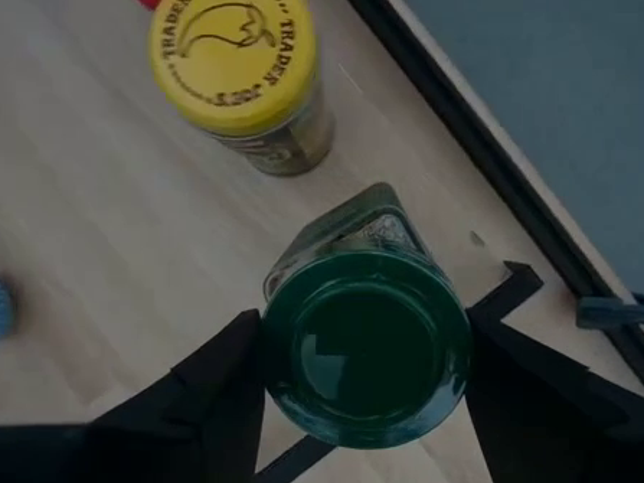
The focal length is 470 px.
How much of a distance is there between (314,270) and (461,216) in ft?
0.536

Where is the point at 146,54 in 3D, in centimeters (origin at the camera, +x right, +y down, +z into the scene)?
(-9.4, -10.0, 25.0)

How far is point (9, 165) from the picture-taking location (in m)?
0.255

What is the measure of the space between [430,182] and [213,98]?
0.137 metres

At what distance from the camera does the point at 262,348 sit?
90mm

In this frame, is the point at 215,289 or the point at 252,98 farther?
the point at 215,289

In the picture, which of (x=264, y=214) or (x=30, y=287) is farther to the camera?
(x=30, y=287)

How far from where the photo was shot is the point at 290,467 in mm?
252

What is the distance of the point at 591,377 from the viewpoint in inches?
2.78

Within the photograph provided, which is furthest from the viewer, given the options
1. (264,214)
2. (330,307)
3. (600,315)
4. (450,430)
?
(450,430)

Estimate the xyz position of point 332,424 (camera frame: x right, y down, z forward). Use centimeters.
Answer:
(0.2, 3.7, 9.5)

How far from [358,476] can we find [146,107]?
1.070ft

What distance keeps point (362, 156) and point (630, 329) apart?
25.0 cm

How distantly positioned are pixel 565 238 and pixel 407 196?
0.555ft

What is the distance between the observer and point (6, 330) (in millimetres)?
397

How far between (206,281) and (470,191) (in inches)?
8.22

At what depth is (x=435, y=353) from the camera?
91 mm

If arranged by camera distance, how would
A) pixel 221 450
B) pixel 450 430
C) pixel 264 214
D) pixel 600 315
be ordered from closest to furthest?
pixel 221 450
pixel 264 214
pixel 600 315
pixel 450 430

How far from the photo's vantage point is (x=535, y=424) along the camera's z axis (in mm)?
72

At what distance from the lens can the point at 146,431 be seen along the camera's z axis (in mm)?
55

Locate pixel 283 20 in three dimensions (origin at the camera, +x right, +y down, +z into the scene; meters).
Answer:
(-0.011, -0.061, 0.131)

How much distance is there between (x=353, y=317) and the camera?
0.091 m

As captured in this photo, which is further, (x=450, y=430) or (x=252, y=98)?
(x=450, y=430)
